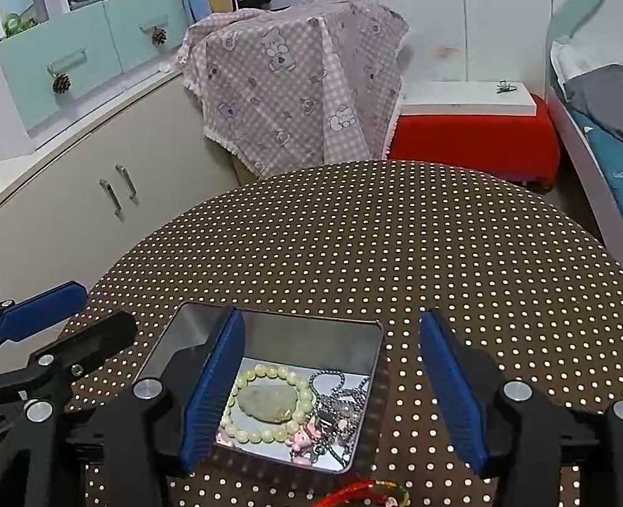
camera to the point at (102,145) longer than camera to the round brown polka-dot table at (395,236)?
Yes
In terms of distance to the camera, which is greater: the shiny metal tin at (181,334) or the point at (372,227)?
The point at (372,227)
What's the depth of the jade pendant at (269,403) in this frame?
258mm
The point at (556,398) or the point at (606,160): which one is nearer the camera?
The point at (556,398)
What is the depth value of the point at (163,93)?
1002mm
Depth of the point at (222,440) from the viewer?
247mm
